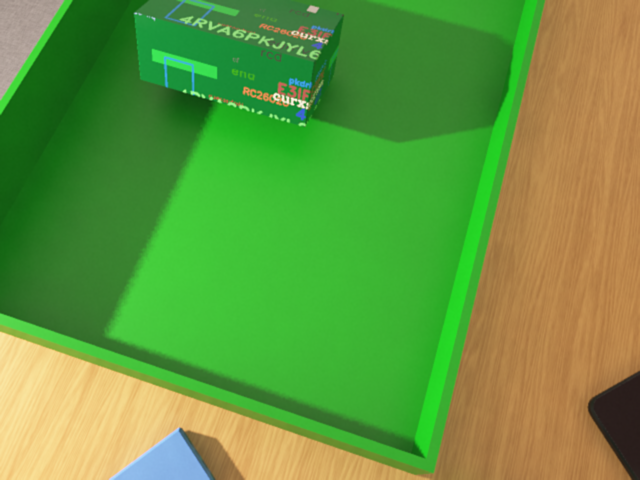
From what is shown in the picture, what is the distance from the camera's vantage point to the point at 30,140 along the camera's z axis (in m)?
0.521

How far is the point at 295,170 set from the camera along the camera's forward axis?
54.1cm

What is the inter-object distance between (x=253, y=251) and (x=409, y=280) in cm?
13.5

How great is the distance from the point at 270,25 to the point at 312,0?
136 millimetres

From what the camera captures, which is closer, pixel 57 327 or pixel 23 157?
pixel 57 327

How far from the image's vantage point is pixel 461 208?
52.9 centimetres

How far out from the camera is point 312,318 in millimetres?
489

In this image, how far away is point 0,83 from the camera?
5.506 ft

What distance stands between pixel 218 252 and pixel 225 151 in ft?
0.326

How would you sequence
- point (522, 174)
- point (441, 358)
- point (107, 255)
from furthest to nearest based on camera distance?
point (522, 174)
point (107, 255)
point (441, 358)

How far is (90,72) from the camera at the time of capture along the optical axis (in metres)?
0.578

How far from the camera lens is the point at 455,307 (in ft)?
1.490

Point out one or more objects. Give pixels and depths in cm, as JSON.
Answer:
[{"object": "box", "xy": [241, 52], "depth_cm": 48.5}]

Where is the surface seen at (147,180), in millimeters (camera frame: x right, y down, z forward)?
(-155, -53, 535)

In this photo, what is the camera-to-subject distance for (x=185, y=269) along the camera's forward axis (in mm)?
504

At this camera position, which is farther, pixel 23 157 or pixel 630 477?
pixel 23 157

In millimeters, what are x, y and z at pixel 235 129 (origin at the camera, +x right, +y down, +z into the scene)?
(-79, -103, 557)

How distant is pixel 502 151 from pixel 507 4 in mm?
236
